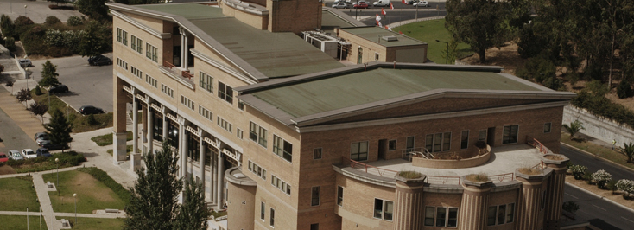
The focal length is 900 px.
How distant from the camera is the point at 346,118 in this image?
2776 inches

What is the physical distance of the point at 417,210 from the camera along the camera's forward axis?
67.6 m

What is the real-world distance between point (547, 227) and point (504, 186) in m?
10.2

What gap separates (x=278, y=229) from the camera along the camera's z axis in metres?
74.5

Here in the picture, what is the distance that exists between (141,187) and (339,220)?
657 inches

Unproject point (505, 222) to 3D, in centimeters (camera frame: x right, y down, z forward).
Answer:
(1462, 833, 7021)

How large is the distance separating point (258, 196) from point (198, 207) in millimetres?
5167

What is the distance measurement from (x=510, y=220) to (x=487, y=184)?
5167mm

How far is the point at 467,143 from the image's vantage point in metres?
76.9

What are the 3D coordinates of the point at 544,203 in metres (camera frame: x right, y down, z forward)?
(18.67, 7.26, 74.34)

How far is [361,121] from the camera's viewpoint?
70952mm

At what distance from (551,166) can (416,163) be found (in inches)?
448

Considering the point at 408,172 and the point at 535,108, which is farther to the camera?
the point at 535,108

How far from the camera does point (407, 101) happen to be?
236ft

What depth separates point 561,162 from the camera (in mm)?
73834

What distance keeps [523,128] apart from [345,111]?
1876 centimetres

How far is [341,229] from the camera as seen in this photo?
7349 cm

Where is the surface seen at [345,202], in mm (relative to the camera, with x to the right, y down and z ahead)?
(2276, 6896, 71226)

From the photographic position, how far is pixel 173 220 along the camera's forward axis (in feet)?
247
